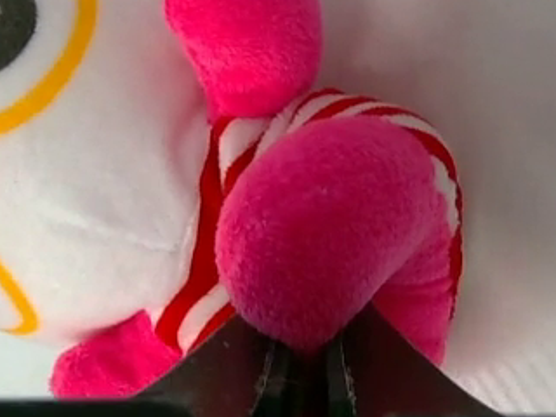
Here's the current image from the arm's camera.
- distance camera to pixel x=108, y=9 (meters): 0.142
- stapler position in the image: No stapler visible.
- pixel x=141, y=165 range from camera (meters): 0.140
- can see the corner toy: Yes.
